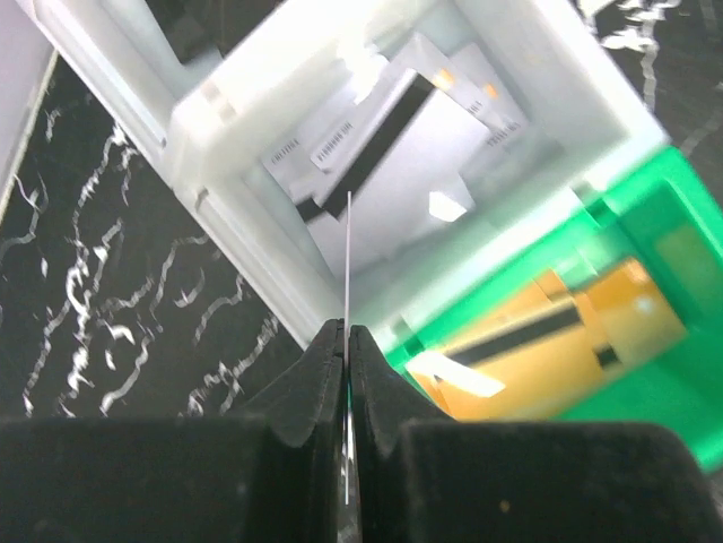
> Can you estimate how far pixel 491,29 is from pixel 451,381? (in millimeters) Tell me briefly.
Roughly 183 mm.
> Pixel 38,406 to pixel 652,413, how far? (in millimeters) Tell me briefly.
About 361 mm apart.
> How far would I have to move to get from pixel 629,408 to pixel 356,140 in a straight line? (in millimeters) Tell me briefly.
Looks like 198 mm.
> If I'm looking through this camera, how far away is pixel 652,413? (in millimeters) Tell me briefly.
Roughly 236 mm.
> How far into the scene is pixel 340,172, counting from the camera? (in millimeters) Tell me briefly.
264 mm, roughly.
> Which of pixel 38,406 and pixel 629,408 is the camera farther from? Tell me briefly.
Pixel 38,406, it's more distant.
